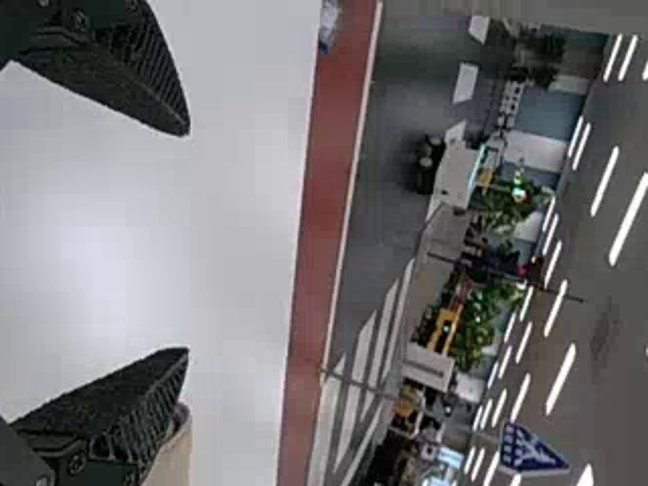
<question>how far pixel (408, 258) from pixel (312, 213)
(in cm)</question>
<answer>Around 366.8 centimeters.</answer>
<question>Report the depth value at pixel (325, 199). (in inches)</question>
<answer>Its depth is about 110.1 inches.</answer>
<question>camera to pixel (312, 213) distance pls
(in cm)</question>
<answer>Depth: 271.1 centimeters.</answer>
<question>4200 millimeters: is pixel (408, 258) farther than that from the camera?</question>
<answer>Yes.</answer>
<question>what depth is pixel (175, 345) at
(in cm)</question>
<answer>It's about 42.1 centimeters away.</answer>
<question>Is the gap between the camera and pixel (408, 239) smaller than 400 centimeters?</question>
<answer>No.</answer>
